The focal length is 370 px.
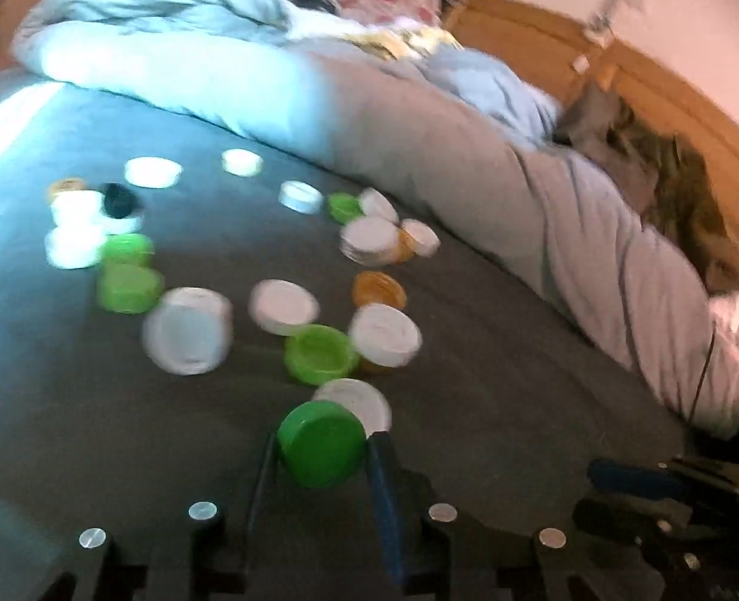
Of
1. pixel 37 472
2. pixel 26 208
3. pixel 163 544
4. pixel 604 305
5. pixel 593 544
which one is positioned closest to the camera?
pixel 163 544

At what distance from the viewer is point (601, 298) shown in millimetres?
292

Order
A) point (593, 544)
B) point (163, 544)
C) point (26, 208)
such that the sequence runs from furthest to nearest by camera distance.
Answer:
point (26, 208), point (593, 544), point (163, 544)

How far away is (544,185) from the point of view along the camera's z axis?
0.310 m

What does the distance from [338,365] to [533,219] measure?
232 millimetres

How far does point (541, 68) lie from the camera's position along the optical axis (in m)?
0.884

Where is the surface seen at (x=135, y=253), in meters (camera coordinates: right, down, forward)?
(-0.123, -0.029, 0.169)

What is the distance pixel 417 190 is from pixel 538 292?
14.0 cm

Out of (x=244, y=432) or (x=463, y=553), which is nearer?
(x=463, y=553)

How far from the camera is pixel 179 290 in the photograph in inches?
6.22

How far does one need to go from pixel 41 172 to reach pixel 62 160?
28 mm

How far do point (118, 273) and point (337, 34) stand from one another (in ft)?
2.819

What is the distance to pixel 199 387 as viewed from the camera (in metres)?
0.137

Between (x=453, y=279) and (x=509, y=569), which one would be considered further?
(x=453, y=279)

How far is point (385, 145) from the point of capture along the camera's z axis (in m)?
0.319

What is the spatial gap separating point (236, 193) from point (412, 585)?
0.279 m

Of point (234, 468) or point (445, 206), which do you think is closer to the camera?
point (234, 468)

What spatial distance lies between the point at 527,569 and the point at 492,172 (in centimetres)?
31.2

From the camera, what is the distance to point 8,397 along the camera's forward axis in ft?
0.295

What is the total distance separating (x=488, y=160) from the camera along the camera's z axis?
312 millimetres

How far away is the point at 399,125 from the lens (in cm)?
31.5

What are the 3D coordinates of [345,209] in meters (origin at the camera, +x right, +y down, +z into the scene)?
(-0.018, -0.072, 0.286)

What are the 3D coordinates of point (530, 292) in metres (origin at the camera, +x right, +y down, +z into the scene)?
(0.146, -0.010, 0.312)
